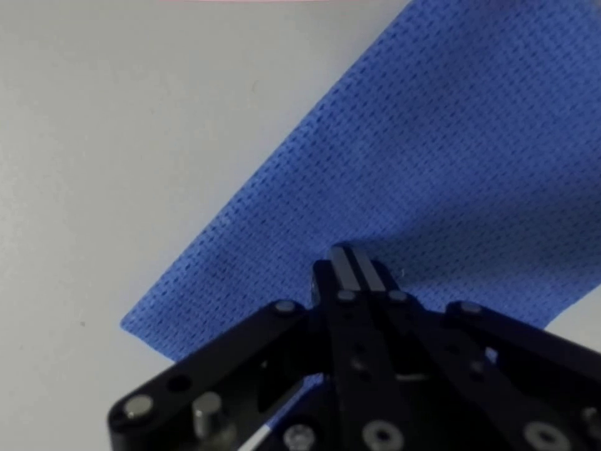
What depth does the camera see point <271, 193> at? approximately 16.4 cm
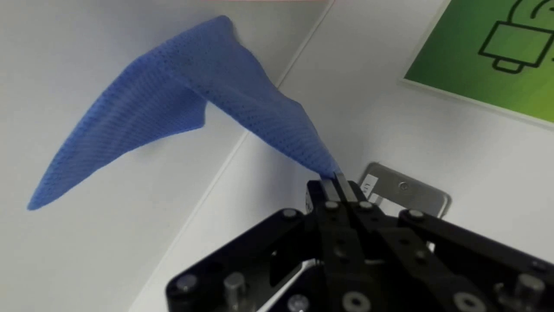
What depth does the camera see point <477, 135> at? approximately 31.1 cm
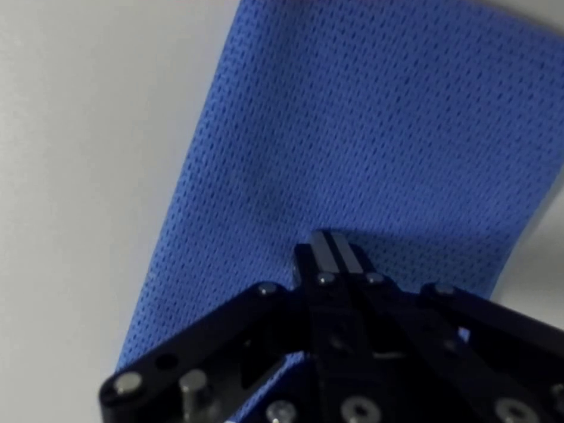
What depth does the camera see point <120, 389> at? approximately 8.3 cm
